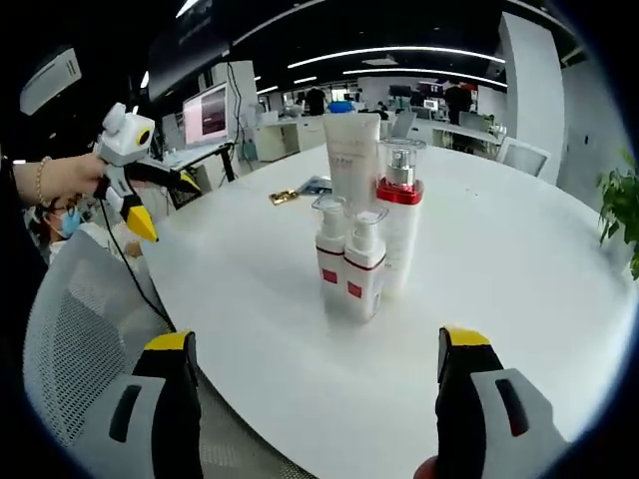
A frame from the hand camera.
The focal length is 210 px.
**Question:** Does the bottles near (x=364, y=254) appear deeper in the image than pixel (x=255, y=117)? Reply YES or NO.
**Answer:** NO

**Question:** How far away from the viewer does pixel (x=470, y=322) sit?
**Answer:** 7 inches

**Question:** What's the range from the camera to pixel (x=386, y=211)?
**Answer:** 6 inches

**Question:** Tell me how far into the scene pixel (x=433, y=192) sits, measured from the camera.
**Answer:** 17 inches

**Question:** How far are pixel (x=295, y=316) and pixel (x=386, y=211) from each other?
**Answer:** 6 inches

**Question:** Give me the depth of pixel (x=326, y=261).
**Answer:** 7 inches

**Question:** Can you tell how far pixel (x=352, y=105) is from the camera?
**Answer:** 95 inches

